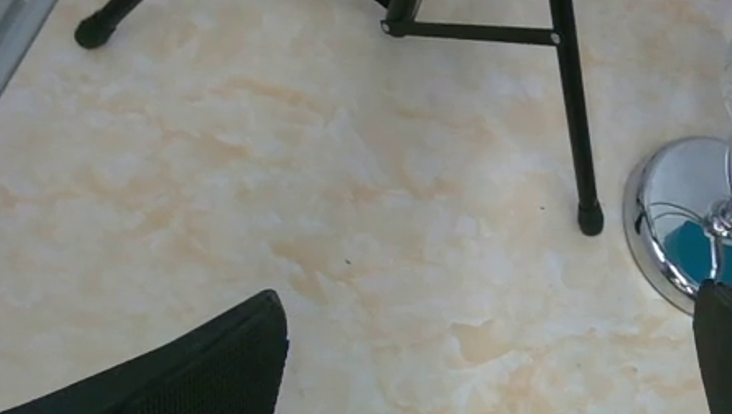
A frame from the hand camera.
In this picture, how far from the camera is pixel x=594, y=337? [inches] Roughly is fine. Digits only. 18
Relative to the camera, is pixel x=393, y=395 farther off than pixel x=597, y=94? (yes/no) no
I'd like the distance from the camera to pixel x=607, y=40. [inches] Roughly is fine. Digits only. 22
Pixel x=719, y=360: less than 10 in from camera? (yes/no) yes
